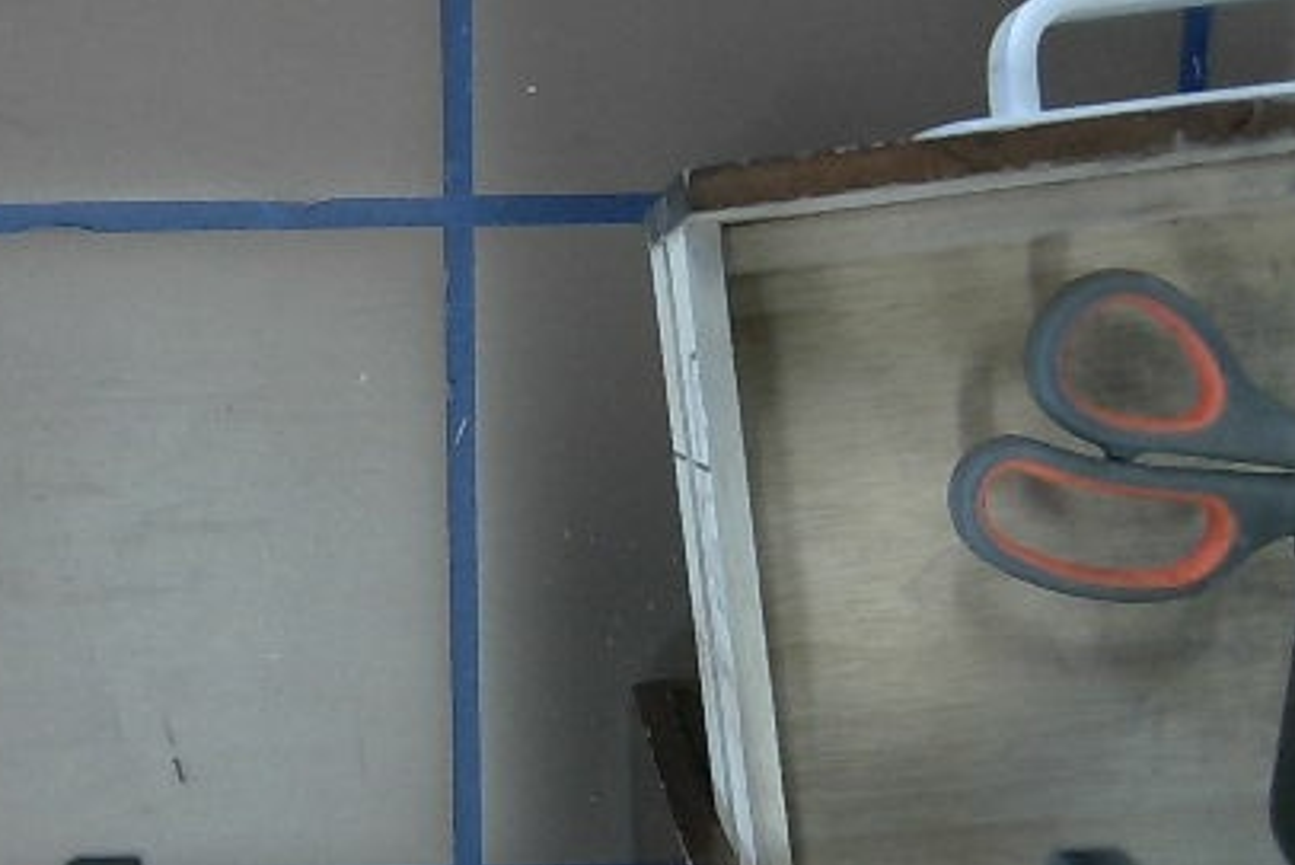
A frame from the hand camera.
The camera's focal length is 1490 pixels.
For a 5.6 inches opening, is the scissors at [1223, 419] narrow enough? yep
